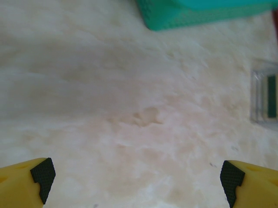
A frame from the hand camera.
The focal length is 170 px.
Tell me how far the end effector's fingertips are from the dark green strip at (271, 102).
33.9 centimeters.
